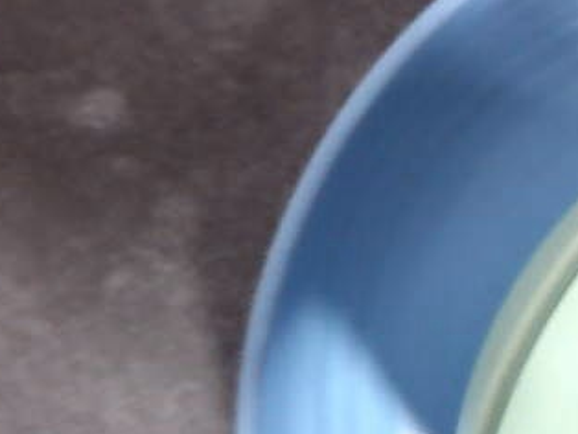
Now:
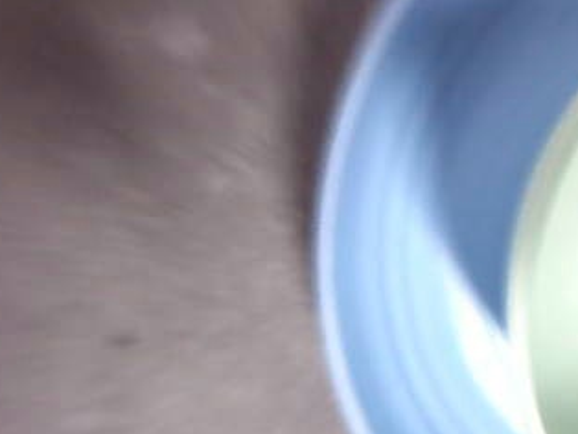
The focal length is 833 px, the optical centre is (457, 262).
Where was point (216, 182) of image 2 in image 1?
[121, 280]
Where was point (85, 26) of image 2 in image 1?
out of view
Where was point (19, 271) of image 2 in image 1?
out of view
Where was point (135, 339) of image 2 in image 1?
out of view
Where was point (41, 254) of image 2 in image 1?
out of view
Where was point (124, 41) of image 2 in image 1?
[15, 100]
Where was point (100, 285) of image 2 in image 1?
out of view
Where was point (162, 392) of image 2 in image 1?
out of view
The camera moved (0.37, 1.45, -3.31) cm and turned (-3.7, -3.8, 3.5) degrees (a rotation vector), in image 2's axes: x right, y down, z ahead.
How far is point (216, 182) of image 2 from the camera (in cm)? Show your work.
Same point in image 1: (121, 280)
Lens distortion: small
Without the rotation = (121, 280) rotated by (3.7, 3.8, -3.5) degrees = (184, 245)
Disparity in y = 245 − 182 = 63 px
Pixels from centre = 245 − 262 = -17 px
Depth = (focal length × move down − pixels from centre × move ahead) / disparity = (833 × 1.45 − (-17) × (-3.31)) / 63 = (1207.85 − 56.27) / 63 = 1151.58 / 63 = 18.3 cm
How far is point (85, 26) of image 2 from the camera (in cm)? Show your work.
Same point in image 1: out of view, so can't triangulate
Depth ≈ 17.2 cm
